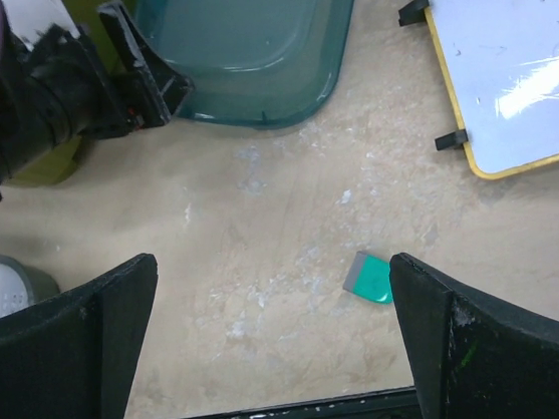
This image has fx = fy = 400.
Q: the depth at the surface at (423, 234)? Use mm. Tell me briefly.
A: The z-distance from the camera to the surface at (423, 234) is 411 millimetres.
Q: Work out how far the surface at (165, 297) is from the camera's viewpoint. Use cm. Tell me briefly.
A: In this image, the depth of the surface at (165, 297) is roughly 46.5 centimetres.
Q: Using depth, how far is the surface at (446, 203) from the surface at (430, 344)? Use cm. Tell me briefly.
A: Straight-line distance, the surface at (446, 203) to the surface at (430, 344): 32.9 centimetres.
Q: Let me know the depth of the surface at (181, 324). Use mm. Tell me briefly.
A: The surface at (181, 324) sits 456 millimetres from the camera.
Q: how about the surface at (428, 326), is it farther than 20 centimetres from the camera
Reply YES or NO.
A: NO
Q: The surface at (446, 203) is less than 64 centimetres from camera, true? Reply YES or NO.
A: YES
